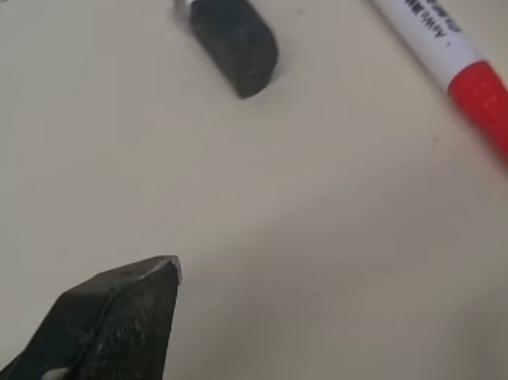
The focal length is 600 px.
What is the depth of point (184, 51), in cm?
17.7
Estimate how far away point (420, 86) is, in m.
0.175
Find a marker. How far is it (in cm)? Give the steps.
Location: (415, 14)
Edge pixels: (401, 35), (438, 4)
Size in the image = √((438 - 401)² + (35 - 4)²) = 48 px
Actual size ≈ 1.3 cm
Distance from the camera = focal length × actual size / size in the image = 600 × 1.3 / 48 = 16.2 cm
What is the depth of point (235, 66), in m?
0.154
